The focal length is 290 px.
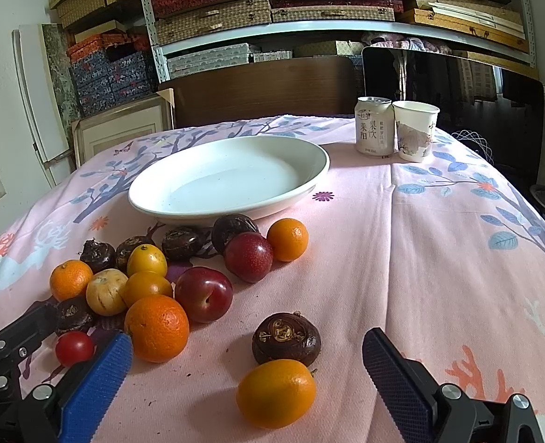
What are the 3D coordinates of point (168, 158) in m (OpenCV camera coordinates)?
(-0.160, -0.102, 0.424)

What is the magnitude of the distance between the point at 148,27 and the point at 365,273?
1.433 metres

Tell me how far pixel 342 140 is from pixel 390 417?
455mm

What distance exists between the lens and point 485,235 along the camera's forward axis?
22.9 centimetres

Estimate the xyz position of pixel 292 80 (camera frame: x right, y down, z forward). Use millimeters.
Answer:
(94, -610, 1138)

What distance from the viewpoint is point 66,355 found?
0.481 feet

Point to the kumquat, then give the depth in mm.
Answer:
(276, 393), 118 mm

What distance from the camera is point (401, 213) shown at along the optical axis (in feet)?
0.933

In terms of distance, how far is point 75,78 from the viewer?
4.086ft

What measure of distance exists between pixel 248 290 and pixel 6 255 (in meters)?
0.391

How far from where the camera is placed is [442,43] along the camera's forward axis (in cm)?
100.9

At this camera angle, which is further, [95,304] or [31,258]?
[31,258]

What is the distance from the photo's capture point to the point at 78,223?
1.175 feet

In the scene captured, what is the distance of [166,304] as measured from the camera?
165 mm

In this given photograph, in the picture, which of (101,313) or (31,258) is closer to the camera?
(101,313)

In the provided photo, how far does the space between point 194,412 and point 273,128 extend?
54.7cm

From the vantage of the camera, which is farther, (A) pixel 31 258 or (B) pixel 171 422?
(A) pixel 31 258

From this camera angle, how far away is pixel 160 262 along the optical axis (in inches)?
8.90
